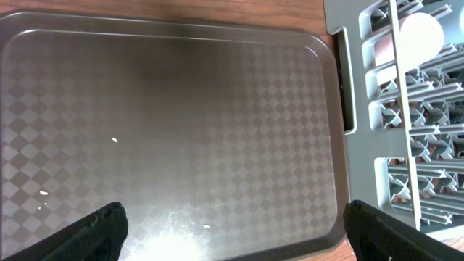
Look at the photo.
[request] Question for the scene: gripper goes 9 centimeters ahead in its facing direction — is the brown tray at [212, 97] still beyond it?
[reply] yes
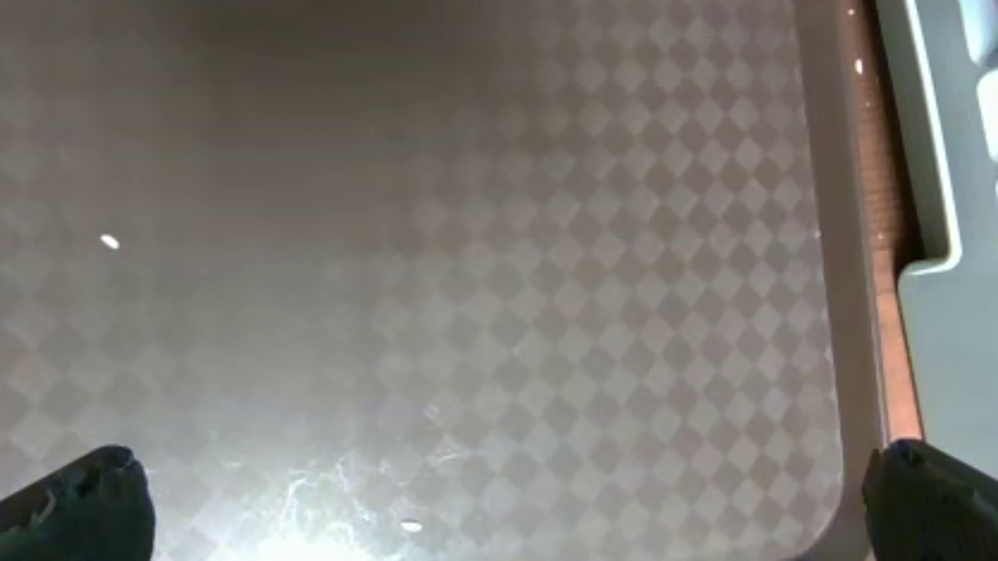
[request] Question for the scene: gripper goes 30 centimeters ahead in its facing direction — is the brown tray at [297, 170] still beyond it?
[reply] no
